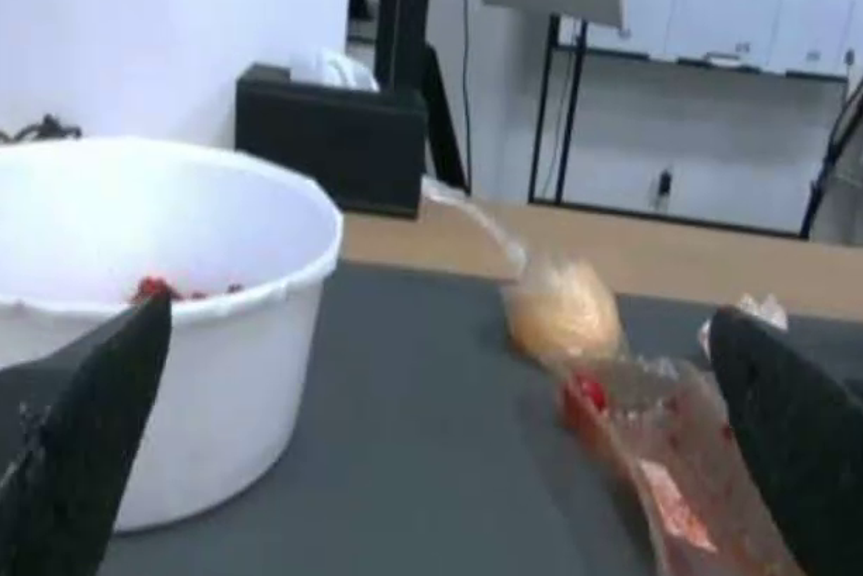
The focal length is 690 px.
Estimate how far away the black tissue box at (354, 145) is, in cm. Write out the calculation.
True span ≈ 20.0 cm
Edge pixels: (235, 125), (424, 158)
Span in the image = √((424 - 235)² + (158 - 125)²) = 192 px
Distance = focal length × true span / span in the image = 690 × 20.0 / 192 = 71.9 cm
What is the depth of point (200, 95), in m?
0.83
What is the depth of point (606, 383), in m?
0.45
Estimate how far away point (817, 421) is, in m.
0.10
